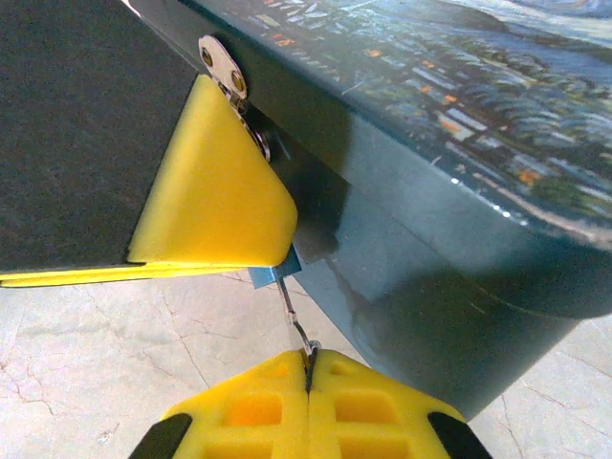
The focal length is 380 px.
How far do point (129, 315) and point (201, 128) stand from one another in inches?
6.62

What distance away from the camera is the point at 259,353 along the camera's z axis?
165 mm

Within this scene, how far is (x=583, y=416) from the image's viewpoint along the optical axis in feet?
0.396

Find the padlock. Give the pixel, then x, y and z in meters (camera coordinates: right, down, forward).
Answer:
(269, 277), at (-0.009, 0.013, 0.102)

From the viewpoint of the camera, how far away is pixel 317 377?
0.250ft

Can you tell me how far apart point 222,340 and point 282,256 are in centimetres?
10.2

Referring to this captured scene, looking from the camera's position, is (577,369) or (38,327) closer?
(577,369)

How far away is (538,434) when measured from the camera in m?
0.122

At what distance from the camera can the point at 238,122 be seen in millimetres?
68

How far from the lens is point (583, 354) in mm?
128

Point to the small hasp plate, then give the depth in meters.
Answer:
(222,59), 0.089 meters

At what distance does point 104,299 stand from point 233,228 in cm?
17.4

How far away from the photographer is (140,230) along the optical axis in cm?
5.5

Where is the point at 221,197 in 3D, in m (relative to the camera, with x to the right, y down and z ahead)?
(-0.014, -0.006, 0.066)

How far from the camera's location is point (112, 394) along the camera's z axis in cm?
17.9

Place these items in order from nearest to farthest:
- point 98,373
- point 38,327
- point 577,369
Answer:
1. point 577,369
2. point 98,373
3. point 38,327

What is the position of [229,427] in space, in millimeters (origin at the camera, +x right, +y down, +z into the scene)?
(-12, 32, 60)

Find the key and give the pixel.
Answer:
(292, 310)

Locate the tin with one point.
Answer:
[449, 220]

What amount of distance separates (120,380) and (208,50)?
0.528 ft

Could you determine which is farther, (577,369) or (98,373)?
(98,373)
